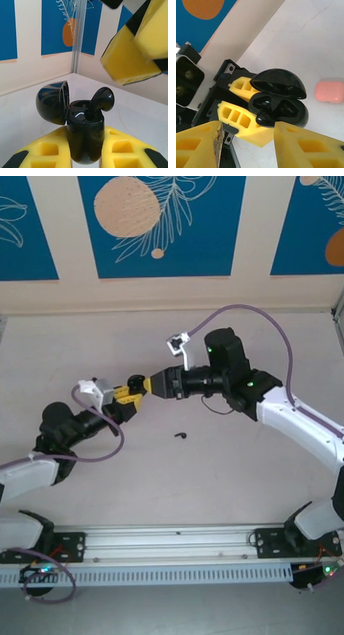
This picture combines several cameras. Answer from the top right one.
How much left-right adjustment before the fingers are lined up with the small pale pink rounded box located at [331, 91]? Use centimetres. Probably 16.6 cm right.
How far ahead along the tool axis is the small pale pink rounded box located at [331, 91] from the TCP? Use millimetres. Roughly 194 mm.
